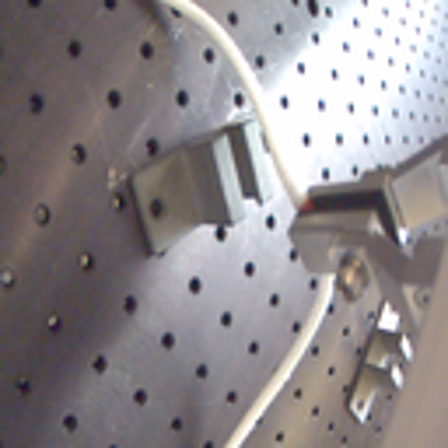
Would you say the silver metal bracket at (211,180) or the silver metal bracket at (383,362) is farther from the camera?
silver metal bracket at (383,362)
